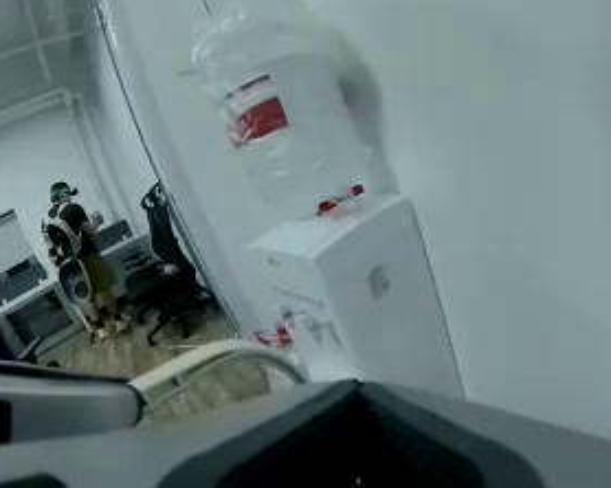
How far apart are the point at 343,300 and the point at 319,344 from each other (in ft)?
0.578

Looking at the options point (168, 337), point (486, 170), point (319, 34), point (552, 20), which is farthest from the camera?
point (168, 337)

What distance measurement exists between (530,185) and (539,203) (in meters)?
0.033

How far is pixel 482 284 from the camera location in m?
0.618

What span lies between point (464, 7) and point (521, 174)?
27.9 centimetres

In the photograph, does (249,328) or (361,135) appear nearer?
(361,135)

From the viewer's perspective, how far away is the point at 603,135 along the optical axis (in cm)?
31.9

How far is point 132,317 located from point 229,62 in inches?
136.45

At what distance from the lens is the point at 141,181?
2907mm

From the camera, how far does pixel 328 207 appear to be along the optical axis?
63.3cm

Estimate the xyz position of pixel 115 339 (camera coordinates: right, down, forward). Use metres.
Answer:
(-1.923, 0.954, 3.206)

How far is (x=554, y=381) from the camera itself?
0.564 meters

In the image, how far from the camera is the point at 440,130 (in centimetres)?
53.5

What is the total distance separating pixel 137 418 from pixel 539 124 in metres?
0.548

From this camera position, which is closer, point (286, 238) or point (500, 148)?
point (500, 148)

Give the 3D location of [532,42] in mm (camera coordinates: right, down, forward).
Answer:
(302, -280, 340)

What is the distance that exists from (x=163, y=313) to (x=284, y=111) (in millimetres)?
2692

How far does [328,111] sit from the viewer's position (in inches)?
23.13

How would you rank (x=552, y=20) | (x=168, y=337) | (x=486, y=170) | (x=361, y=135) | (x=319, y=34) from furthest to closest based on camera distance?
(x=168, y=337)
(x=361, y=135)
(x=319, y=34)
(x=486, y=170)
(x=552, y=20)

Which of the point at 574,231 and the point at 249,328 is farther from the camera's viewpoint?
the point at 249,328

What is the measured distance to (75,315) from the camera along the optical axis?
3.670 meters

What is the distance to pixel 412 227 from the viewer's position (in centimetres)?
68.2

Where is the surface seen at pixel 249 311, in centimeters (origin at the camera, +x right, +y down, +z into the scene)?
(-21.3, 25.1, 126.3)
